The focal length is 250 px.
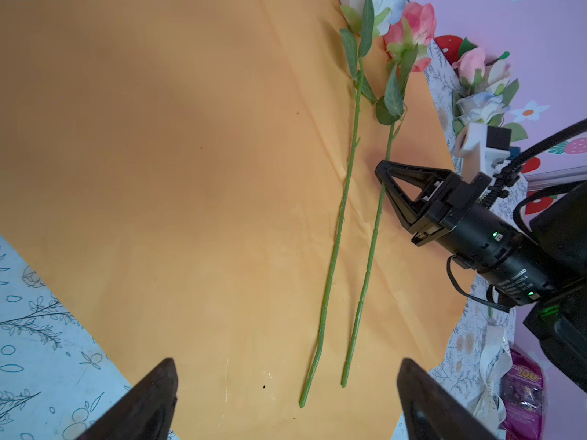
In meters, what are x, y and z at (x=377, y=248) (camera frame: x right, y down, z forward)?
(0.117, 0.039, 0.344)

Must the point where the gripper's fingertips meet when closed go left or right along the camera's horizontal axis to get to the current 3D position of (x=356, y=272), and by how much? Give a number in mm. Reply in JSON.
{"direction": "right", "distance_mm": 84}

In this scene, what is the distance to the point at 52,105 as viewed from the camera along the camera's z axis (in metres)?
0.17

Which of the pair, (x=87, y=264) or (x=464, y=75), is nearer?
(x=87, y=264)

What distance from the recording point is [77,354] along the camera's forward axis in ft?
0.54

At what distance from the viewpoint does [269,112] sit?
0.26 m

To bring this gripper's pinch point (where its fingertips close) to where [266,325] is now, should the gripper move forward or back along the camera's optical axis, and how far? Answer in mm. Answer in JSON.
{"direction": "forward", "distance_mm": 154}

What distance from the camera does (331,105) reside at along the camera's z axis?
310 mm

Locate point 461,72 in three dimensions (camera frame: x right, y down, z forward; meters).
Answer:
(0.326, -0.266, 0.493)

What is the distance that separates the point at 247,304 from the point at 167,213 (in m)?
0.11

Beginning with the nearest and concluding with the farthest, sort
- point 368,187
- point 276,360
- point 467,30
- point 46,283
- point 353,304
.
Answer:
1. point 46,283
2. point 276,360
3. point 353,304
4. point 368,187
5. point 467,30

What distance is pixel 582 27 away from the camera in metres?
0.41

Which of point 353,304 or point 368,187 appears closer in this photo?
point 353,304

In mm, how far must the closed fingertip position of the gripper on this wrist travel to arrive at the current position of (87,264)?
168

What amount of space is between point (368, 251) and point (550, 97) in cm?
54.2

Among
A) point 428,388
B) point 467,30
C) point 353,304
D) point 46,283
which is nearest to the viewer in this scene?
point 428,388

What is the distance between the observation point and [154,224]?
0.20 meters

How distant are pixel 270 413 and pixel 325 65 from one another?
373mm

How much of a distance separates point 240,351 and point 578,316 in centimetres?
28.8

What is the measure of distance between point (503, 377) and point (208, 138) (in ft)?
2.47

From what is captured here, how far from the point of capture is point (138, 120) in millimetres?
196

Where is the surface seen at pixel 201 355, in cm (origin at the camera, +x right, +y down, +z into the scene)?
(-8.1, 11.1, 21.0)

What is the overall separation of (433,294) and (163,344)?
0.41m

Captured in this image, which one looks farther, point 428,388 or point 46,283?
point 46,283

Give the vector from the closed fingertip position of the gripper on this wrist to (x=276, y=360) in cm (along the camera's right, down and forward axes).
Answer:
(-1.5, 8.2, 15.7)

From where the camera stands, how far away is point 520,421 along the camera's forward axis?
0.50 metres

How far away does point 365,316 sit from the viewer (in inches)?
12.77
